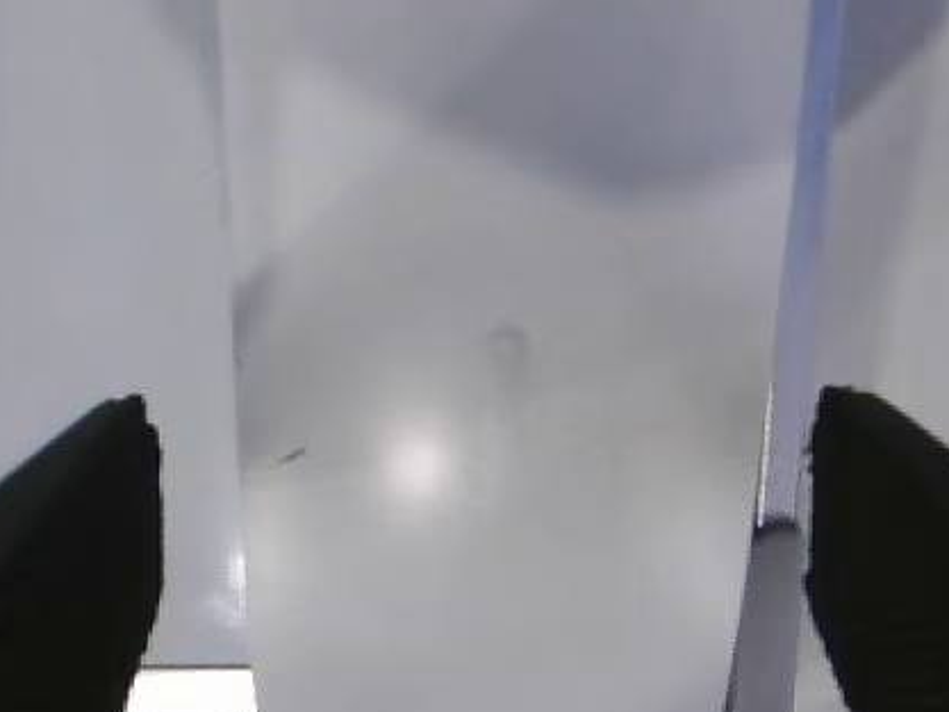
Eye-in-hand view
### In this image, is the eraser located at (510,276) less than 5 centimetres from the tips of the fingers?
Yes.

